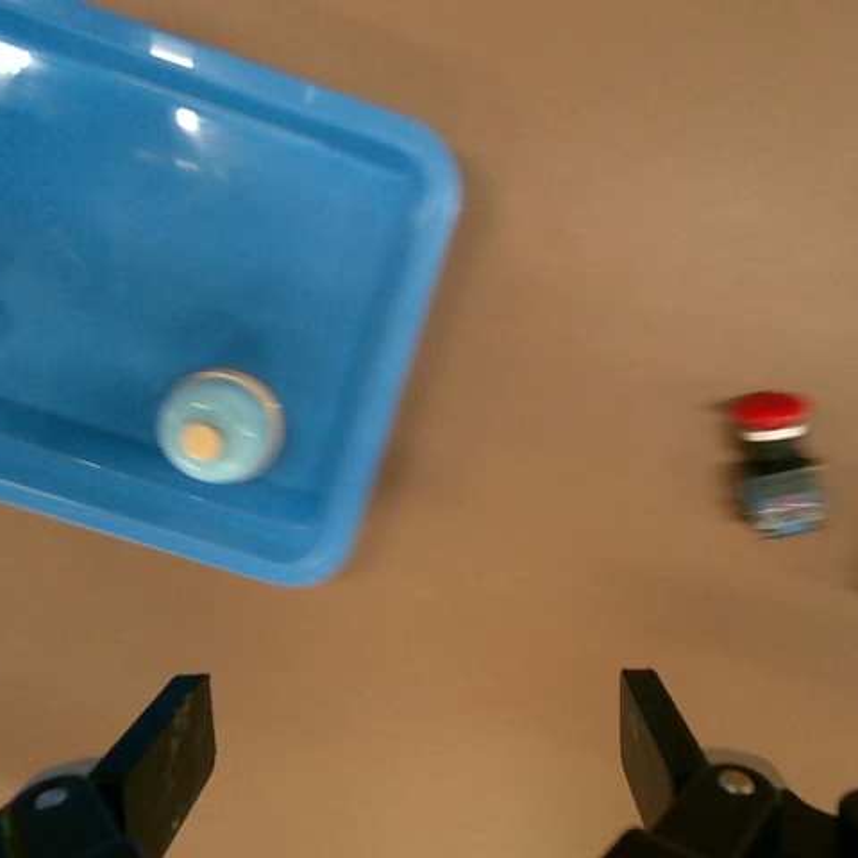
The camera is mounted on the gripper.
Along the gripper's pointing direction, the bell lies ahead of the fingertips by 8.1 in.
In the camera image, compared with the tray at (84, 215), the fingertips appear lower.
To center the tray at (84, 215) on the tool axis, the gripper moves 7.6 in to the left and 6.0 in up.
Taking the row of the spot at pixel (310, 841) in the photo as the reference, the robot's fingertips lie above it.
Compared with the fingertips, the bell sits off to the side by 4.5 in to the left.
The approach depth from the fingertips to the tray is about 9.2 in.
